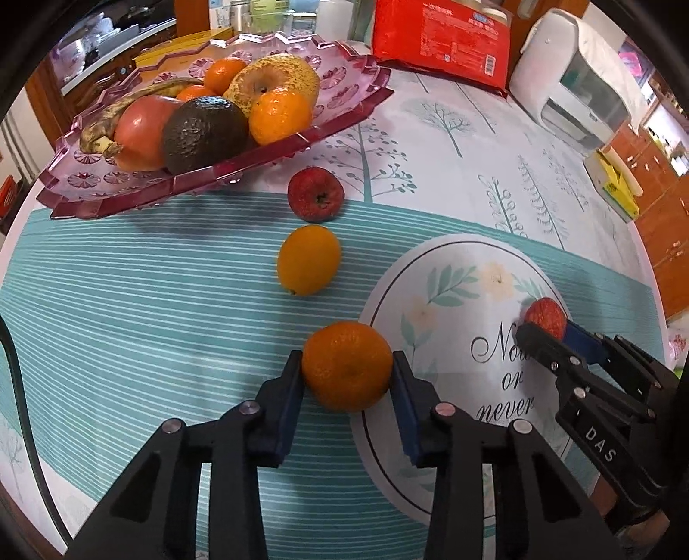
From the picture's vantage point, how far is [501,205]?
202 mm

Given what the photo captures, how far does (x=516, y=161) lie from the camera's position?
246 millimetres

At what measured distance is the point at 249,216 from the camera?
159 mm

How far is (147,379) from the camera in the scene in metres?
0.112

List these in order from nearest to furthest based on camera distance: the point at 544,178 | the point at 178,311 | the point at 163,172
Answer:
the point at 178,311 < the point at 163,172 < the point at 544,178

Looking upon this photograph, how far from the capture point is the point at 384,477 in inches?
4.39

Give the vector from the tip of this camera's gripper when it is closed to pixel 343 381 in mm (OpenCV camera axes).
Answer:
(0, -1, -33)

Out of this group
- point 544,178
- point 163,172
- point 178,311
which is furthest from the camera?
point 544,178

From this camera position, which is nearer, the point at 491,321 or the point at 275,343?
the point at 275,343

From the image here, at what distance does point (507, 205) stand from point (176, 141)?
0.863 ft

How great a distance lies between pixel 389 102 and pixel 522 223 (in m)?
0.198

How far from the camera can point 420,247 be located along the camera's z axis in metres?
0.167

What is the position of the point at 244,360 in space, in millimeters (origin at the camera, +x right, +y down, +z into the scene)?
(-50, 35, 126)

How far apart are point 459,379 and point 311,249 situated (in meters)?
0.109

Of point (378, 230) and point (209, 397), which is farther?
point (378, 230)

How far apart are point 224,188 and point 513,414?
249 mm

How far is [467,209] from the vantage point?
0.624ft

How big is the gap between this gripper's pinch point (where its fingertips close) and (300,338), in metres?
0.025

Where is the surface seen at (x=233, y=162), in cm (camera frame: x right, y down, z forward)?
(-4.3, -5.0, 8.8)

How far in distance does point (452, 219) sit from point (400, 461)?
16.6 centimetres

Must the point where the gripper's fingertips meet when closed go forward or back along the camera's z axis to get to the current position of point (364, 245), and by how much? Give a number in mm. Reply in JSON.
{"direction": "forward", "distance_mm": 31}

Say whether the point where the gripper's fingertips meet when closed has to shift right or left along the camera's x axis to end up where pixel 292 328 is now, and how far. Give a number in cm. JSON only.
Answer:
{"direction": "left", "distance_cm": 2.6}

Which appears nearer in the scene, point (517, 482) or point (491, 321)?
point (517, 482)

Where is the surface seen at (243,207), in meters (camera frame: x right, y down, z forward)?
(-0.066, -0.056, 0.161)

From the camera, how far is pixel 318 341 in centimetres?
10.5

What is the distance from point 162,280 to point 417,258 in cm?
16.0

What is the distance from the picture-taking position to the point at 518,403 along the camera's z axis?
135mm
